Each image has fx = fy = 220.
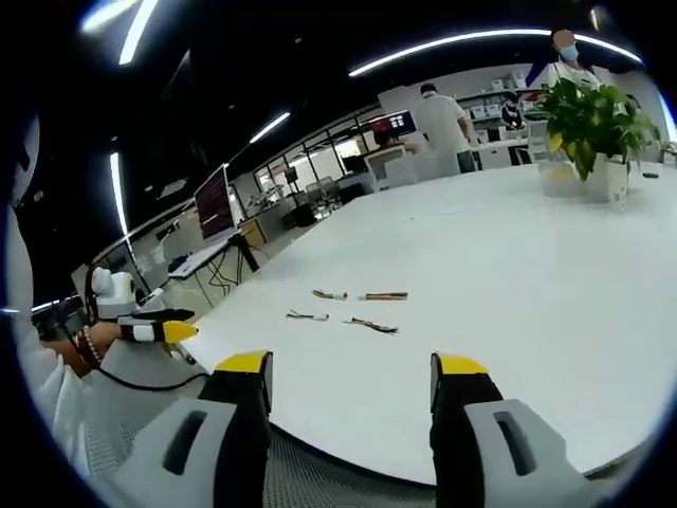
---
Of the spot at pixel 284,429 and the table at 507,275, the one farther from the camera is the table at 507,275.
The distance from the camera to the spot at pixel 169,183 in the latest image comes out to 386.9 cm.
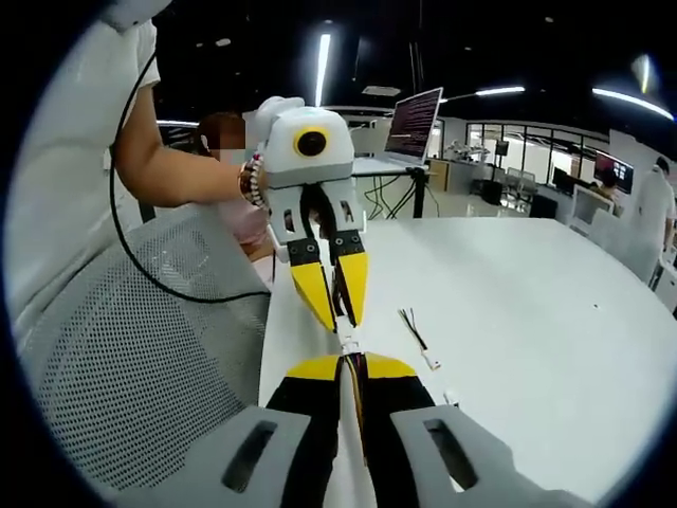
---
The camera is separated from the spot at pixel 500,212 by 328.1 cm.
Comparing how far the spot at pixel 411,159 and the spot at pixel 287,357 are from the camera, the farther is the spot at pixel 411,159.
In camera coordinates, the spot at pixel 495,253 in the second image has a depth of 43.2 cm.
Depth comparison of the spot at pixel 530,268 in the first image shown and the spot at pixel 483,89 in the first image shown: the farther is the spot at pixel 483,89 in the first image shown.
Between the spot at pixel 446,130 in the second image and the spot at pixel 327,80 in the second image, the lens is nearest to the spot at pixel 327,80 in the second image.
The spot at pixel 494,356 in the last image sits 20.3 cm from the camera.
